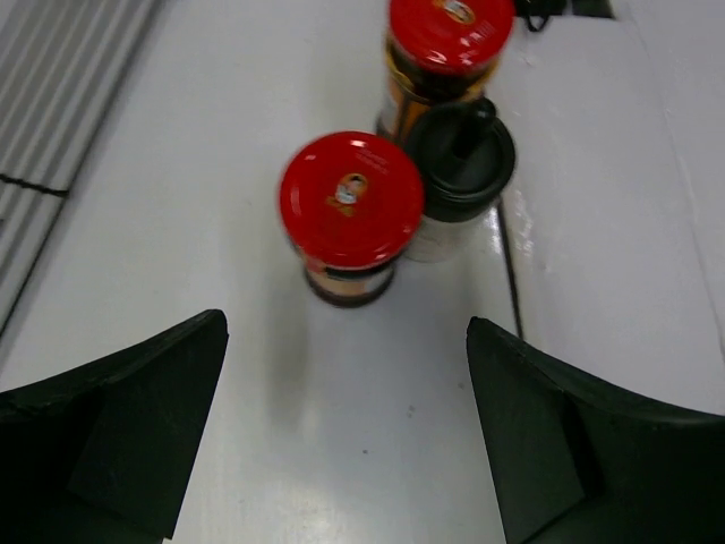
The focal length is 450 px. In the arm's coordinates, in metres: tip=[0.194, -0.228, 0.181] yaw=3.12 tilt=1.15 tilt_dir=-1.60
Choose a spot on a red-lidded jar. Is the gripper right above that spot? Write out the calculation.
Red-lidded jar: at (351, 189)
Spot straight below the gripper: (352, 363)
Gap right in the picture ≈ 0.002 m
Gap up in the picture ≈ 0.067 m
Picture right, in the arm's axes = (cos(yaw), sin(yaw)) = (cos(3.12), sin(3.12)) = (-1.000, 0.022)
Picture up, in the arm's axes = (-sin(yaw), cos(yaw)) = (-0.022, -1.000)
Move = gap right × picture right + gap up × picture up = 0.002 × (-1.000, 0.022) + 0.067 × (-0.022, -1.000) = (-0.003, -0.067) m
Goal = tip + move = (0.194, -0.228) + (-0.003, -0.067) = (0.191, -0.295) m
Distance to move = √((-0.003)² + (-0.067)²) = 0.067 m
Lined up (within 0.02 m)? 0.067 ≥ 0.02, so no
